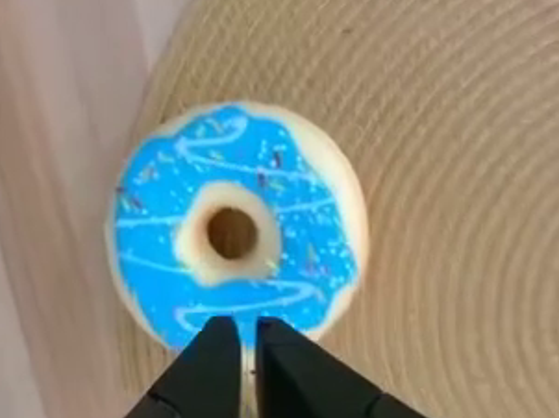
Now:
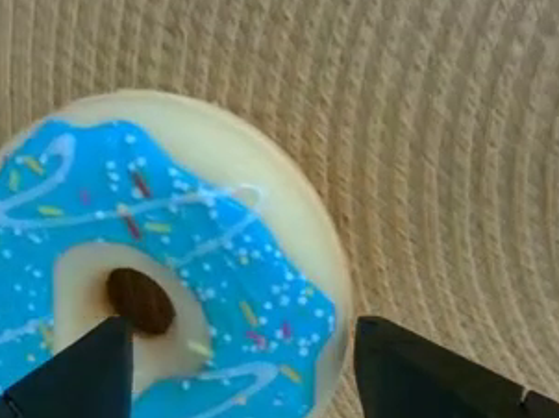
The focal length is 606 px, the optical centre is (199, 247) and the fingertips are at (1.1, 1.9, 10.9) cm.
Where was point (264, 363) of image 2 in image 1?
[308, 284]
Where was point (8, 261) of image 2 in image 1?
[174, 176]
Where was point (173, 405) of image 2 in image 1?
[240, 294]
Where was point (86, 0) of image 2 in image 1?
[264, 46]
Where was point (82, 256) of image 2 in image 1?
[220, 188]
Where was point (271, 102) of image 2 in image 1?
[352, 146]
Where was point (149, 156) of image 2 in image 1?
[288, 145]
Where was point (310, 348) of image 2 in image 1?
[336, 284]
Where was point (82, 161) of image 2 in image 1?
[247, 135]
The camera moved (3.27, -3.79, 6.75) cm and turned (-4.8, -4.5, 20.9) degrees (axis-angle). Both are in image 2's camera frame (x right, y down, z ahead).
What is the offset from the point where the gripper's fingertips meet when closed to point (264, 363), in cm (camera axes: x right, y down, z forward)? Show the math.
Match in image 1: (308, 284)
Lens distortion: small
Without the rotation = (308, 284) rotated by (4.8, 4.5, -20.9) degrees = (354, 184)
Disparity in y = 184 - 363 = -179 px
Pixels from centre = 184 - 247 = -63 px
Depth = (focal length * move down - pixels from centre * move ahead) / disparity = (606 * (-3.79) - (-63) * 6.75) / (-179) = (-2296.74 - (-425.25)) / (-179) = -1871.49 / (-179) = 10.5 cm
Right of the camera = (x - centre x) * depth / focal length = (264 - 199) * 10.5 / 606 = 1.1 cm
Down from the camera = (y - centre y) * depth / focal length = (363 - 247) * 10.5 / 606 = 2.0 cm
From the fingertips = (right, down, depth) - fingertips = (1.1, 2.0, 10.5) - (1.1, 1.9, 10.9) = (0.0, 0.1, -0.4) cm
Between the fingers? yes
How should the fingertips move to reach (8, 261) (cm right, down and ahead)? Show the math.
Match in image 1: (174, 176)
Lens distortion: small
Without the rotation = (174, 176) rotated by (4.8, 4.5, -20.9) degrees = (187, 130)
Disparity in x = 187 - 8 = 179 px
Pixels from centre = 187 - 199 = -12 px
Depth = (focal length * move right - pixels from centre * move ahead) / disparity = (606 * 3.27 - (-12) * 6.75) / 179 = (1981.62 - (-81)) / 179 = 2062.62 / 179 = 11.5 cm
Right of the camera = (x - centre x) * depth / focal length = (8 - 199) * 11.5 / 606 = -3.6 cm
Down from the camera = (y - centre y) * depth / focal length = (261 - 247) * 11.5 / 606 = 0.3 cm
From the fingertips = (right, down, depth) - fingertips = (-3.6, 0.3, 11.5) - (1.1, 1.9, 10.9) = (-4.7, -1.6, 0.6) cm
Between the fingers? maybe
